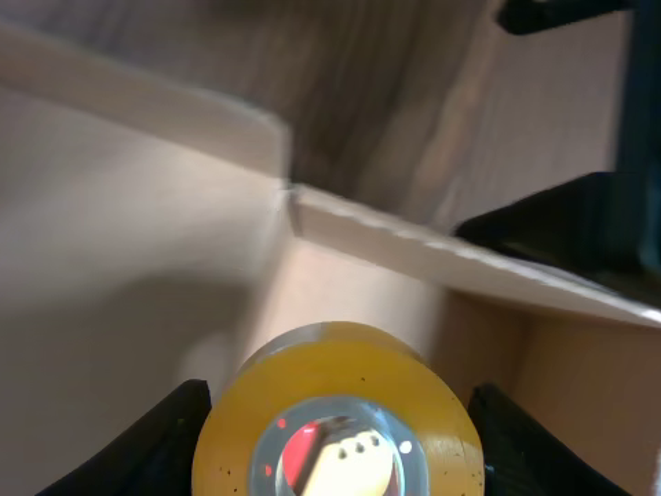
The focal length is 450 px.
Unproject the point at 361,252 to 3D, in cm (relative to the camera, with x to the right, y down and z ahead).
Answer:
(1.4, 0.2, 20.9)

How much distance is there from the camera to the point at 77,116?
130 millimetres

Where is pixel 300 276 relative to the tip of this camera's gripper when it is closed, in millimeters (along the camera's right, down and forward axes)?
(-15, -19, 136)

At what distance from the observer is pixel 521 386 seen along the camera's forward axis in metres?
0.23

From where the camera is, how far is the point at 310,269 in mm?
232

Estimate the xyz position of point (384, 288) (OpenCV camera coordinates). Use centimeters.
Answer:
(2.8, 2.1, 23.3)

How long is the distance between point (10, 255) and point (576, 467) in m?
0.14

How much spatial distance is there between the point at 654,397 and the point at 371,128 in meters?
0.17

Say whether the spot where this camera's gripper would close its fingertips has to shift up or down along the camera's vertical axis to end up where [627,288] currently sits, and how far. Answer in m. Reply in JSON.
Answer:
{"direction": "up", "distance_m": 0.025}

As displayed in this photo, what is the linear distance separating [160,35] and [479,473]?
10.01 inches

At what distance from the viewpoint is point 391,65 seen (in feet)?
0.81

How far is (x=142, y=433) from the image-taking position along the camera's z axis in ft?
0.23

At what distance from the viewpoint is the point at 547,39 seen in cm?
25.5

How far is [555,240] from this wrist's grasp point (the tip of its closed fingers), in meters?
0.06

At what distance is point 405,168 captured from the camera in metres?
0.24

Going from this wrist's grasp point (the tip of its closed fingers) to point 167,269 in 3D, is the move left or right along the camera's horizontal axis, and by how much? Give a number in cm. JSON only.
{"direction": "left", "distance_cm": 4.7}

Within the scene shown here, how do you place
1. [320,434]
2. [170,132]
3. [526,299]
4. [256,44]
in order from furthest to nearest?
[256,44] → [526,299] → [170,132] → [320,434]

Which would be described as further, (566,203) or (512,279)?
(512,279)

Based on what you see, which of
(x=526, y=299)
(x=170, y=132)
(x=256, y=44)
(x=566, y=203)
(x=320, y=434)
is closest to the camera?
(x=320, y=434)

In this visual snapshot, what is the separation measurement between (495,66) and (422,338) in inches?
6.20

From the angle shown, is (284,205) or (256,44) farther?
(256,44)

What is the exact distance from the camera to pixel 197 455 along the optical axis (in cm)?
7.5

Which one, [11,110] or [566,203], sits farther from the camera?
[11,110]

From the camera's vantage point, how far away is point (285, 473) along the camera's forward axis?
76 mm

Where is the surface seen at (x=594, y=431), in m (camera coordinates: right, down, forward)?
(0.100, 0.070, 0.167)

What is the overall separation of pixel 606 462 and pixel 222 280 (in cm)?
14.7

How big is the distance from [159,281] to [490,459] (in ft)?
0.32
